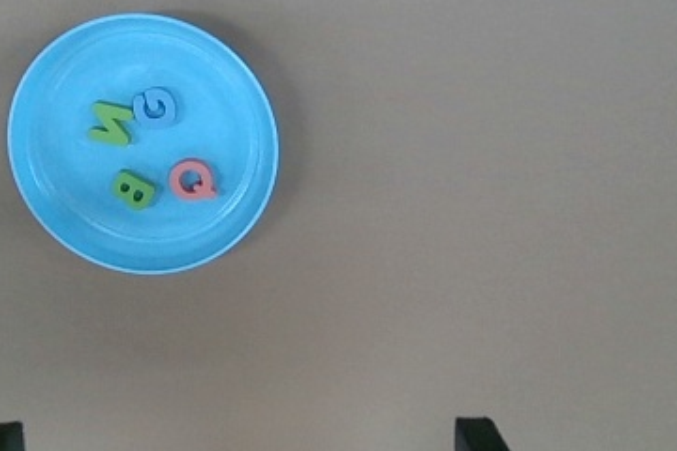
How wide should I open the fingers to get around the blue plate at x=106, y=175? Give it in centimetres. Around 19.8 centimeters, I'd say.
